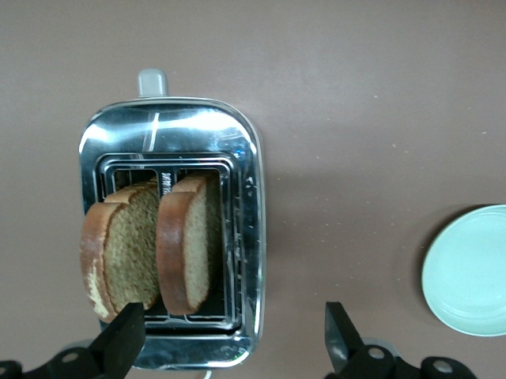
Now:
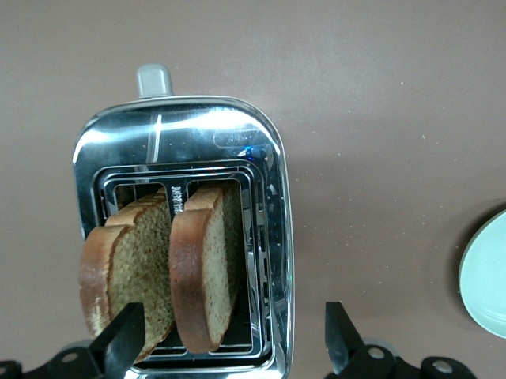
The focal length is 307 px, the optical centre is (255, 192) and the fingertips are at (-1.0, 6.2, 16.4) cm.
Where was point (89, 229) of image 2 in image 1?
[90, 205]
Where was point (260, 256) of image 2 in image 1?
[235, 237]
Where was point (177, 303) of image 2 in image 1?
[161, 267]
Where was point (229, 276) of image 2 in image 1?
[209, 255]
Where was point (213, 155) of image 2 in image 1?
[198, 148]
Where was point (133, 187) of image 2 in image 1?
[129, 174]
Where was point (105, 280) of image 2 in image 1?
[102, 245]
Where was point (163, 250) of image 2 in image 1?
[152, 230]
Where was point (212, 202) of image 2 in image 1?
[195, 187]
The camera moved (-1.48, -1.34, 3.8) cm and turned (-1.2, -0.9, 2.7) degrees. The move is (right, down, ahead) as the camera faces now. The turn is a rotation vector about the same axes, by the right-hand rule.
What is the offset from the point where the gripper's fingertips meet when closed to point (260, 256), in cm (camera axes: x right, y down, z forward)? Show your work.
Match in image 1: (235, 237)
Lens distortion: small
With the camera's turn undone = (235, 237) rotated by (1.2, 0.9, -2.7) degrees = (242, 231)
Shift in y = 231 - 256 = -25 px
Pixels from centre = 231 - 192 = 39 px
Depth = (focal length × move down - pixels from centre × move ahead) / shift = (307 × (-1.34) - 39 × 3.8) / (-25) = (-411.38 - 148.2) / (-25) = -559.58 / (-25) = 22.4 cm
Right of the camera = (x - centre x) × depth / focal length = (260 - 255) × 22.4 / 307 = 0.4 cm
Down from the camera = (y - centre y) × depth / focal length = (256 - 192) × 22.4 / 307 = 4.7 cm
From the fingertips = (right, down, depth) - fingertips = (0.4, 4.7, 22.4) - (-1.0, 6.2, 16.4) = (1.4, -1.5, 6.0) cm
Would the fingertips close on that exact spot? no
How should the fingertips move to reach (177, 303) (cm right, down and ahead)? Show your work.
Match in image 1: (161, 267)
Lens distortion: small
With the camera's turn undone = (161, 267) rotated by (1.2, 0.9, -2.7) degrees = (170, 264)
Shift in y = 264 - 303 = -39 px
Pixels from centre = 264 - 192 = 72 px
Depth = (focal length × move down - pixels from centre × move ahead) / shift = (307 × (-1.34) - 72 × 3.8) / (-39) = (-411.38 - 273.6) / (-39) = -684.98 / (-39) = 17.6 cm
Right of the camera = (x - centre x) × depth / focal length = (177 - 255) × 17.6 / 307 = -4.5 cm
Down from the camera = (y - centre y) × depth / focal length = (303 - 192) × 17.6 / 307 = 6.4 cm
From the fingertips = (right, down, depth) - fingertips = (-4.5, 6.4, 17.6) - (-1.0, 6.2, 16.4) = (-3.5, 0.2, 1.2) cm
Would the fingertips close on that exact spot? maybe
